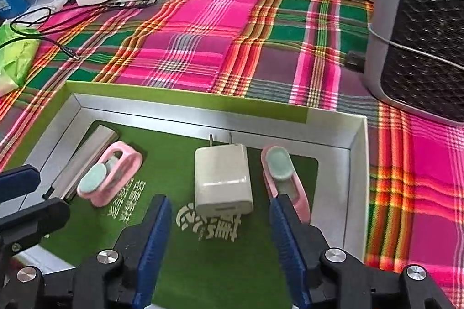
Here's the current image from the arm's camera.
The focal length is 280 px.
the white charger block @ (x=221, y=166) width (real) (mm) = 32
